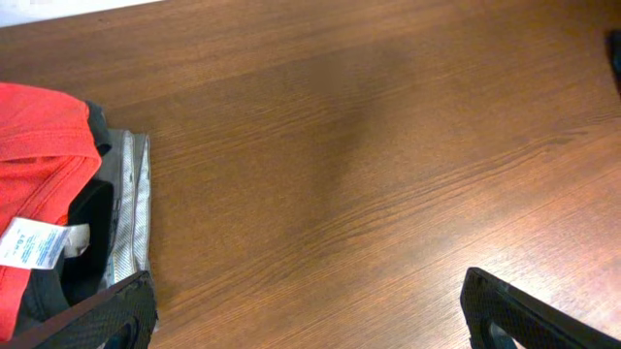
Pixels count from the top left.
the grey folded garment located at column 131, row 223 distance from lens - 32.9 centimeters.
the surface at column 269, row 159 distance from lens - 41.4 centimeters.
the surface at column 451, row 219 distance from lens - 44.2 centimeters.
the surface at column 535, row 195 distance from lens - 48.4 centimeters.
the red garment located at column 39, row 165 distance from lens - 25.1 centimeters.
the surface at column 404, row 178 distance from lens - 44.5 centimeters.
